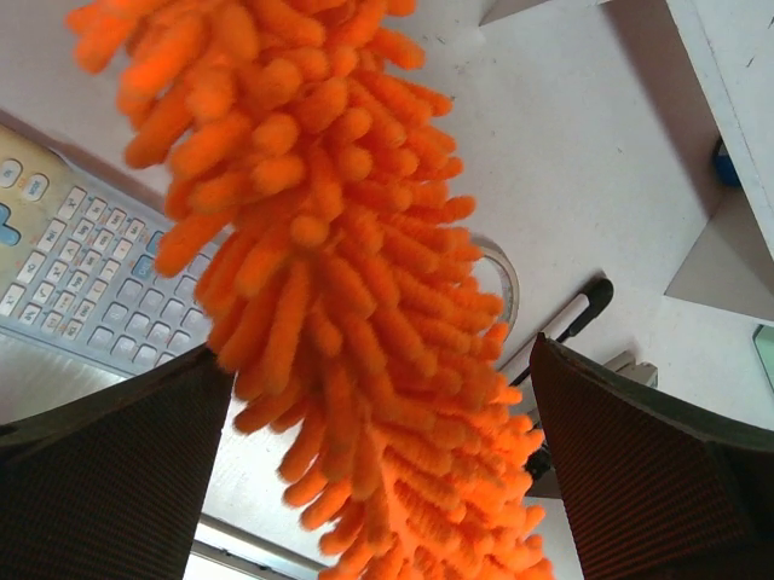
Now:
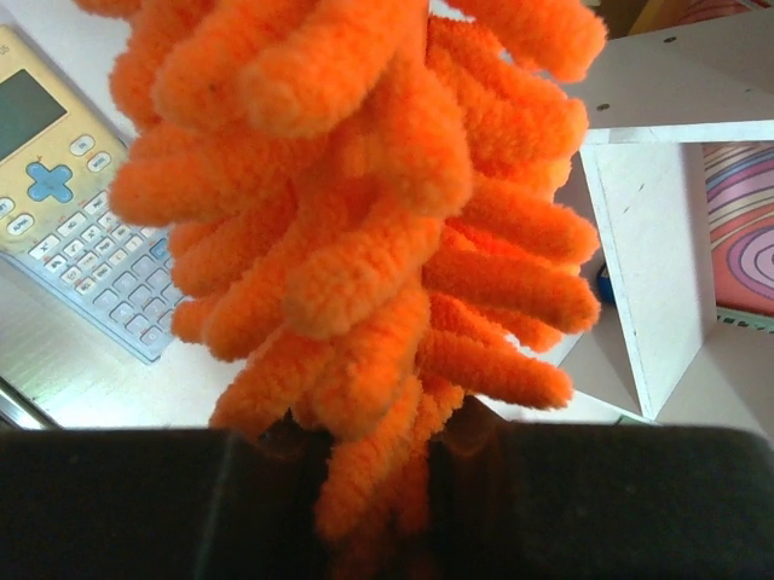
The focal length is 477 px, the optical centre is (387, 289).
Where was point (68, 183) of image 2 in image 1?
[9, 221]
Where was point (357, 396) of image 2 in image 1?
moved
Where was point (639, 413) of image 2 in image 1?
out of view
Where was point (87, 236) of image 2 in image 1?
[53, 275]
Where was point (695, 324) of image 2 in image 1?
out of view
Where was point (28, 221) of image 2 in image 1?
out of view
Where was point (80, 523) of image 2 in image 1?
on the gripper
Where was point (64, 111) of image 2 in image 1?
out of view
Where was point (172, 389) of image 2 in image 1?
hidden
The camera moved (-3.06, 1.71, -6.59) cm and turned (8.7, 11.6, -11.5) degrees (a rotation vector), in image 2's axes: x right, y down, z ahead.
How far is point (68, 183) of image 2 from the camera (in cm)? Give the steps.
Same point in image 1: (9, 221)
Lens distortion: small
Corrected for the turn = (9, 221) rotated by (-8.7, -11.6, 11.5) degrees = (-147, 189)
Parallax in x = -147 - 68 = -215 px
Pixels from centre = -147 - 387 = -534 px
Depth = (focal length * move right - pixels from centre * move ahead) / parallax = (477 * (-3.06) - (-534) * (-6.59)) / (-215) = (-1459.62 - 3519.06) / (-215) = -4978.68 / (-215) = 23.2 cm
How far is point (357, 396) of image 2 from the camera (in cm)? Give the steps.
Same point in image 1: it moved, so can't triangulate
Depth by eye ≈ 7.3 cm
